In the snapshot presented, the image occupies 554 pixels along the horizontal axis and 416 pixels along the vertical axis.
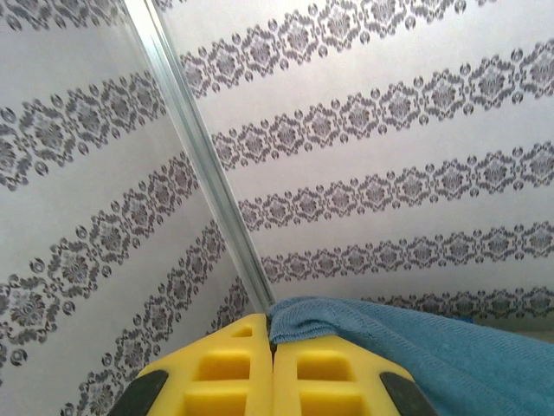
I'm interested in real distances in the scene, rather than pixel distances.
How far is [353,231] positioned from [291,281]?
0.598 ft

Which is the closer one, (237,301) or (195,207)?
(195,207)

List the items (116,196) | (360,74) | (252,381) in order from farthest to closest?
(360,74) → (116,196) → (252,381)

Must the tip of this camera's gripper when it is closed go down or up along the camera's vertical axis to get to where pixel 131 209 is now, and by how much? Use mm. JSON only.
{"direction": "up", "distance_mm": 36}

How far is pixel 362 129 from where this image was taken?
533 millimetres

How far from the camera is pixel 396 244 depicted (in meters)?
0.62

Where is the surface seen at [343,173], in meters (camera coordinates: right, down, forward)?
(0.122, -0.063, 0.577)

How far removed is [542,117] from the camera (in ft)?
1.52

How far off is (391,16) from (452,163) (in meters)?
0.23

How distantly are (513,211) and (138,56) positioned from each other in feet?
2.07

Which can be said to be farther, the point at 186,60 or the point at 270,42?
the point at 186,60

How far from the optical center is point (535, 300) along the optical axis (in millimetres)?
602

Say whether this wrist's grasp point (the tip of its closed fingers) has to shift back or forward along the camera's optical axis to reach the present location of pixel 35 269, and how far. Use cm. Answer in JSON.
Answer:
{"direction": "forward", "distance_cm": 23.1}

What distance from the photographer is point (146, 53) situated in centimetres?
51.7

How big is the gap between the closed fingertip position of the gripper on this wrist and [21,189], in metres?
0.34

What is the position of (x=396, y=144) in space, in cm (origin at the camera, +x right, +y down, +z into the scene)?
(19.6, -10.4, 53.1)

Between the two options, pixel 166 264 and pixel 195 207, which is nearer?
pixel 166 264

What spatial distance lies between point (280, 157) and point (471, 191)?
31.4 centimetres

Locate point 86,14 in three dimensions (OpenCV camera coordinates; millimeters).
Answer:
(-233, -248, 426)

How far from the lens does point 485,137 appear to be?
0.49 metres

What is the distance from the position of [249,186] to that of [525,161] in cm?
43.8

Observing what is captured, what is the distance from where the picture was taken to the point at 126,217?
1.445 ft

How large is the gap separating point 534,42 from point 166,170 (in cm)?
52.9

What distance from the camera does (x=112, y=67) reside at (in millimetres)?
452

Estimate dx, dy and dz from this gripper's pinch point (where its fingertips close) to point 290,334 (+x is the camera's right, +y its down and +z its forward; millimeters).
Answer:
(4, -5, -15)

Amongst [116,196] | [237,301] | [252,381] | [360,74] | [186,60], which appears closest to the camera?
[252,381]

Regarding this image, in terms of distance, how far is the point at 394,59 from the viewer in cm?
47.5
